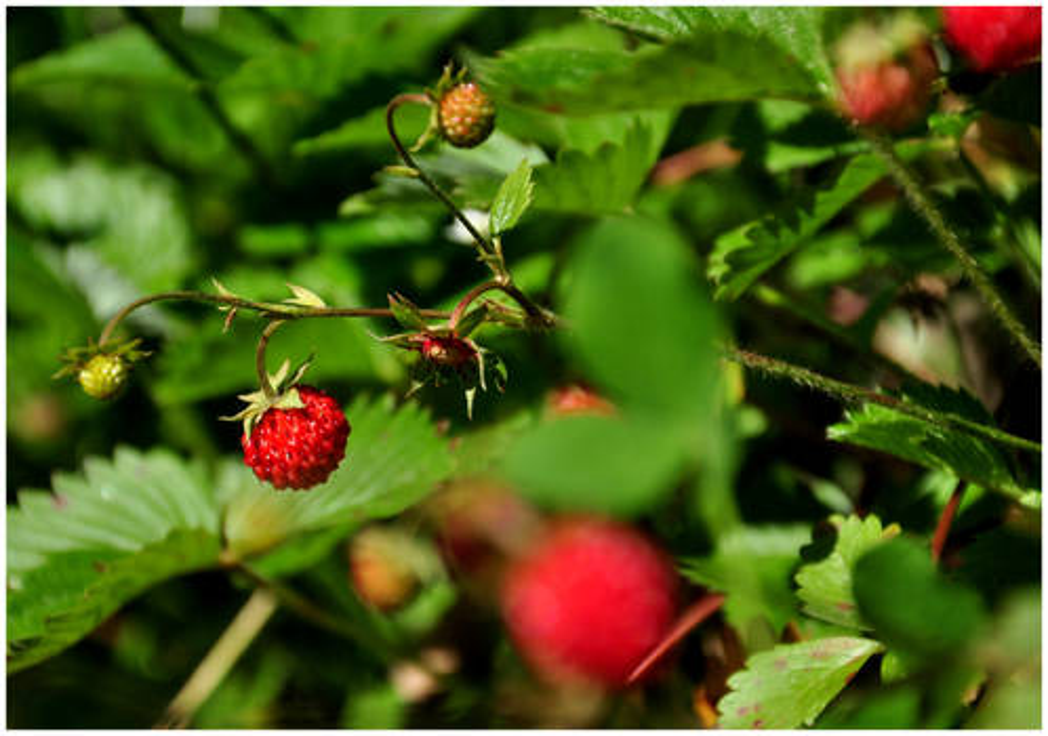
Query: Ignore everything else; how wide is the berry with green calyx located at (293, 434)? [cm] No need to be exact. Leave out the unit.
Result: 1
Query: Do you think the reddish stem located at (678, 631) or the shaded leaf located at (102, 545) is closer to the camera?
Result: reddish stem
